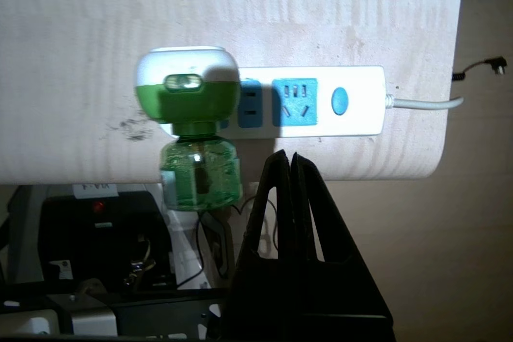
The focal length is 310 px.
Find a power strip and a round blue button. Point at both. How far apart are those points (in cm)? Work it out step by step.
Power strip: at (301, 101), depth ≈ 25.4 cm
Round blue button: at (339, 95), depth ≈ 25.2 cm
Difference in the image plane ≈ 3.2 cm
Depth difference = 25.4 - 25.2 = 0.2 cm
Distance = √(difference in the image plane² + depth difference²) = √(3.2² + 0.2²) = 3.2 cm
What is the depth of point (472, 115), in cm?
119.0
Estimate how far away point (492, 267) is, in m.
1.24
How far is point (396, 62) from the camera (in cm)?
28.0
